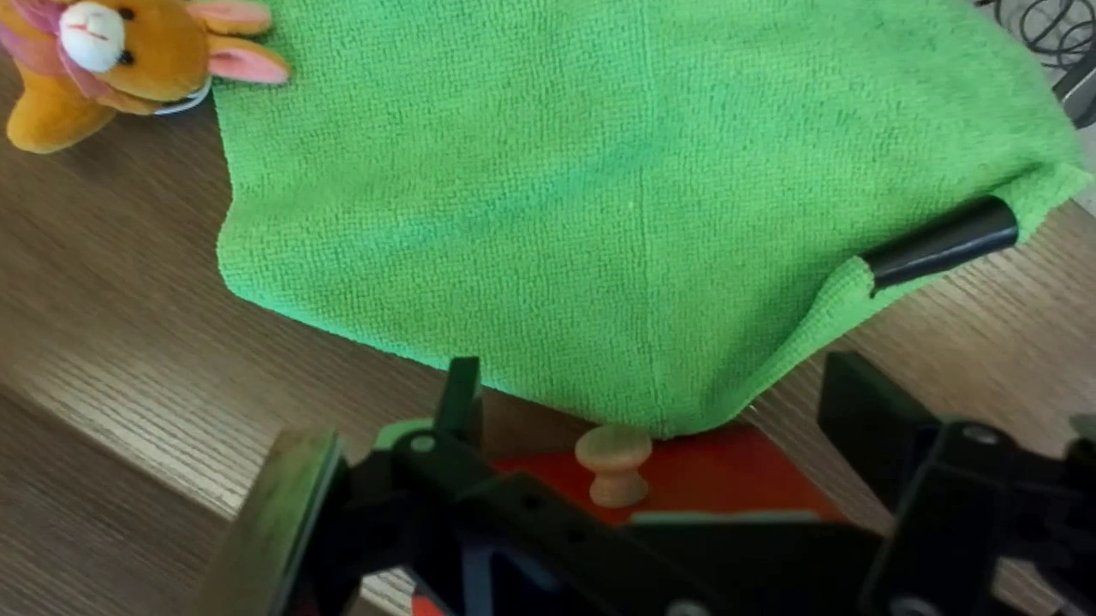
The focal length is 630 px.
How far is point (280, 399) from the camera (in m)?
0.242
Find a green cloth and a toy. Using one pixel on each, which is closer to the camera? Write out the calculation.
Green cloth: at (548, 222), depth ≈ 22.0 cm
Toy: at (145, 56), depth ≈ 19.1 cm
Comparison: 19.1 < 22.0
Closer: toy
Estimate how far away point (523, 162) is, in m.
0.208
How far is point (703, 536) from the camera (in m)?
0.093
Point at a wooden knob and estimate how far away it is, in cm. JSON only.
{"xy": [614, 466], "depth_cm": 19.0}
